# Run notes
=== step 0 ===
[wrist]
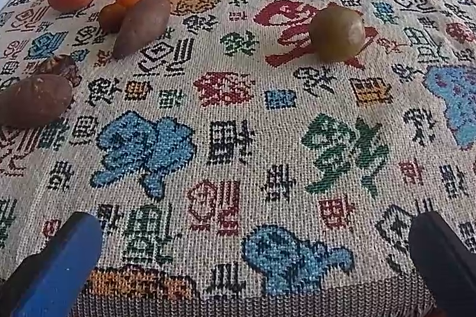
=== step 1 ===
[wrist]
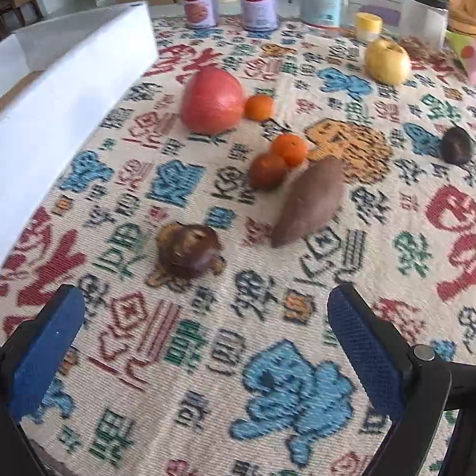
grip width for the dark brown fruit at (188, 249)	4.3 centimetres.
